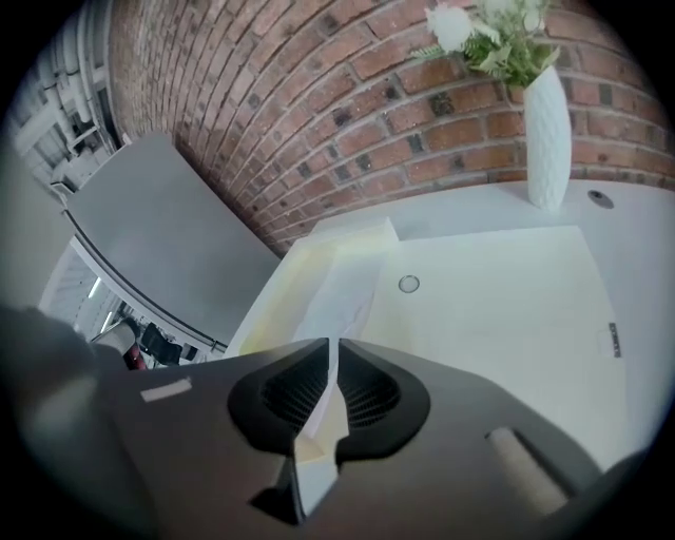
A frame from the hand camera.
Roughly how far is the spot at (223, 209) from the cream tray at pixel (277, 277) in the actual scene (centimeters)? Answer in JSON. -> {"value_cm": 53}
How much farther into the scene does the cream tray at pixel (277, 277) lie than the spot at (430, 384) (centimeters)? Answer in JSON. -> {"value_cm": 27}
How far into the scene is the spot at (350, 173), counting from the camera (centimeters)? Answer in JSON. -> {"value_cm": 37}
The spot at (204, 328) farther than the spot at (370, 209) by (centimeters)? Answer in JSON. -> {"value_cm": 9}
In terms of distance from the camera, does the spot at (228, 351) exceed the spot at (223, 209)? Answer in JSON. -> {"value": false}
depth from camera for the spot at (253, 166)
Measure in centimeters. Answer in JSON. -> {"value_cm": 46}
